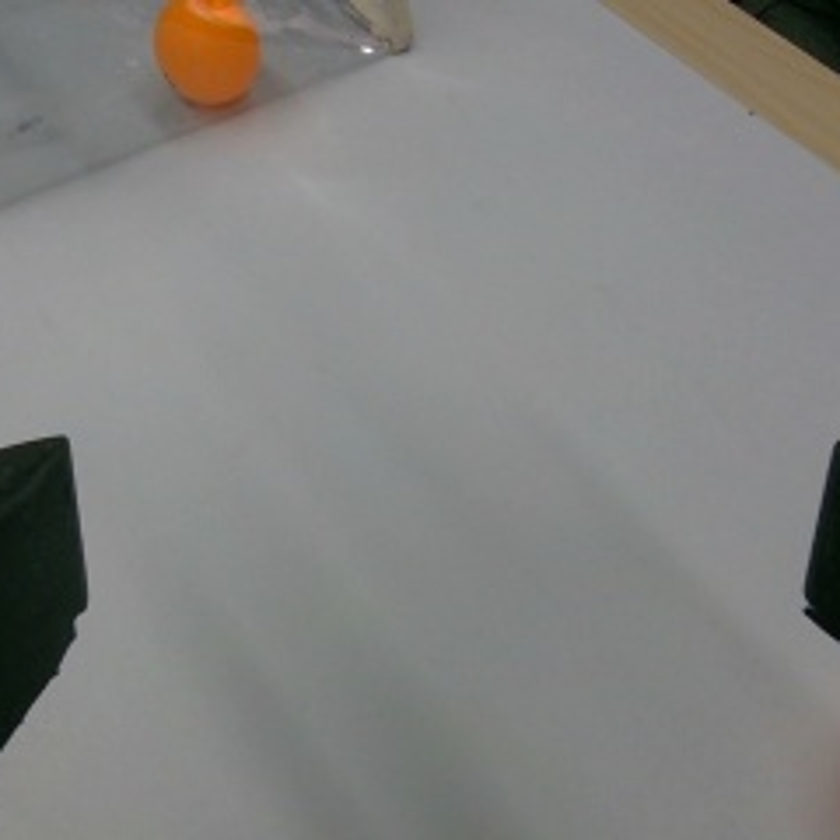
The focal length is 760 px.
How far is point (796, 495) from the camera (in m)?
0.24
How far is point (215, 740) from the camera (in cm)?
18.9
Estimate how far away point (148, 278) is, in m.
0.26
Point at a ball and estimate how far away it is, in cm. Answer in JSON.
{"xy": [208, 54], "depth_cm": 27.9}
